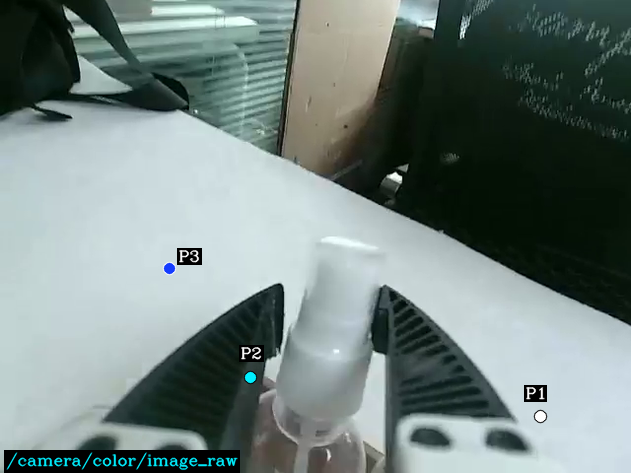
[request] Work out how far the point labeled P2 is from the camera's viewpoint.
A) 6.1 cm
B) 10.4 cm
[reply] B
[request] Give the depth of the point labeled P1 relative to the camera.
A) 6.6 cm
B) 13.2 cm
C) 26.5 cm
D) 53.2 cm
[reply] C
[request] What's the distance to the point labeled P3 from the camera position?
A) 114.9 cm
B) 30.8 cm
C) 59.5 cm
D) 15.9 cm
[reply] B
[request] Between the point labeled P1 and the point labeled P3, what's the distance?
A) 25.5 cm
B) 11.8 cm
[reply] A
